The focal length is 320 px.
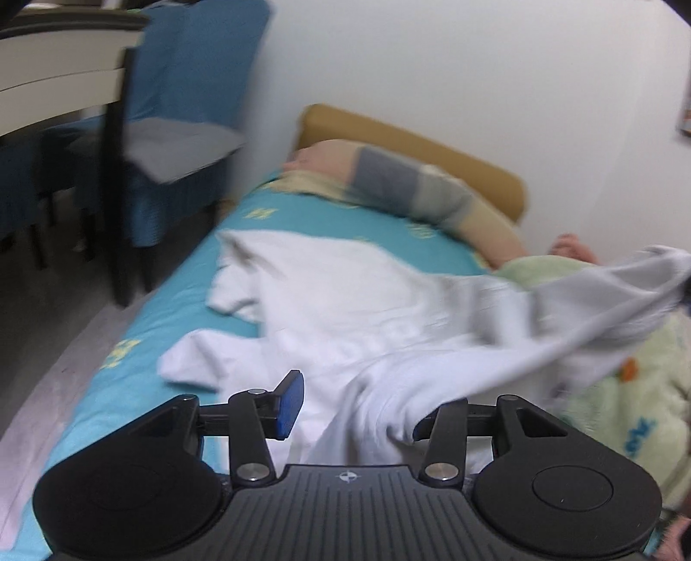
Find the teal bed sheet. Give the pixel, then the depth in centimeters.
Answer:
[311, 216], 60.4 centimeters

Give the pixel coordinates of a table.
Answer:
[52, 78]

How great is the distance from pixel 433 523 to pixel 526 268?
56.6 centimetres

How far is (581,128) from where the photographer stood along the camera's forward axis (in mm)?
869

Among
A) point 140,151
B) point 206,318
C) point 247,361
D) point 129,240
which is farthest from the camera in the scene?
point 129,240

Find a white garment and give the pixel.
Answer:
(346,302)

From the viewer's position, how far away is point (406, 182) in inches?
28.01

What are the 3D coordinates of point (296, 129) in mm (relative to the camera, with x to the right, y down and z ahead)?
(-190, -625, 1039)

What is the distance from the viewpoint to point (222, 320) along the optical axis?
32.8cm

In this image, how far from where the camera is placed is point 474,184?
0.972 m

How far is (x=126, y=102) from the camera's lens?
450 millimetres

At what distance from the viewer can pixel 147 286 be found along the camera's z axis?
816mm

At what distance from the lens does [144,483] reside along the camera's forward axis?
0.048m

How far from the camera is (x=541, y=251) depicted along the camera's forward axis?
1176 millimetres

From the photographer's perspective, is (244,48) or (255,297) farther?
(244,48)

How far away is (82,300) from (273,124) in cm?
88.7

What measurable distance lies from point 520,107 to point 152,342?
1.270 meters

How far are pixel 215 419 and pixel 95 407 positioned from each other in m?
0.227

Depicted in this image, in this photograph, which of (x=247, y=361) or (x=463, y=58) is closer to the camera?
(x=247, y=361)

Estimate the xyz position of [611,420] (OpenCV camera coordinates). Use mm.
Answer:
(385, 175, 328)
